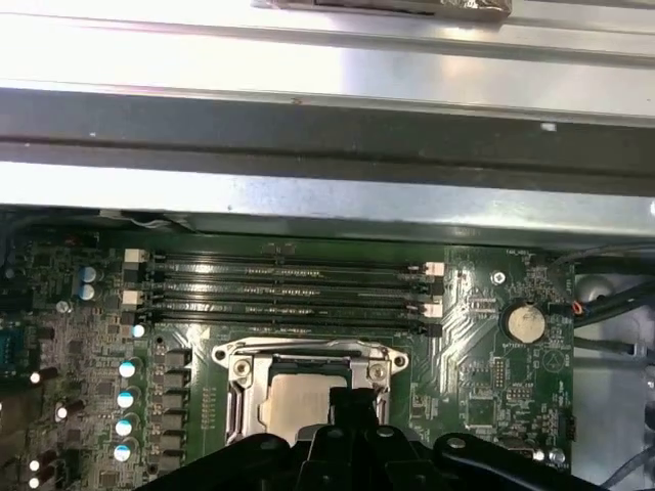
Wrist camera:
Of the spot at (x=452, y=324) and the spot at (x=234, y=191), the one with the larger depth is the spot at (x=452, y=324).
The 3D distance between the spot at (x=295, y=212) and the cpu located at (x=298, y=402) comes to 160 millimeters.
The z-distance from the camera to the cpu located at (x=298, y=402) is 204 millimeters.
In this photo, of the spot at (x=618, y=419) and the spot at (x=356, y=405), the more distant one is the spot at (x=618, y=419).
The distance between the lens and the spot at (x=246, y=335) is 211 millimeters.
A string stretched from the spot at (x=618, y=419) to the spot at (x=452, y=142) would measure 250 millimeters.
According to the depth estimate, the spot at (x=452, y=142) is 68 millimeters from the camera.
